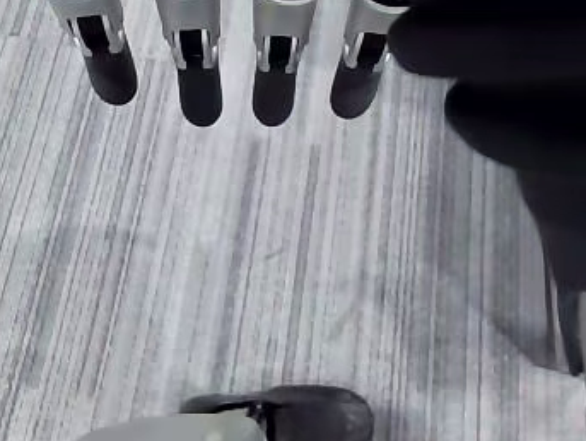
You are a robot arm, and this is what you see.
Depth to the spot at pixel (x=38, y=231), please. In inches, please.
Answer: 21.9in
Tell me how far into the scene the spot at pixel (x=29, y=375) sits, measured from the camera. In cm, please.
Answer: 52.3cm
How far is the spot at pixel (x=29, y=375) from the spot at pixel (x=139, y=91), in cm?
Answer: 32.3cm
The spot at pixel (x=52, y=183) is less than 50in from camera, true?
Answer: yes
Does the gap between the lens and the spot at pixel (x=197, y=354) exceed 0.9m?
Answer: no
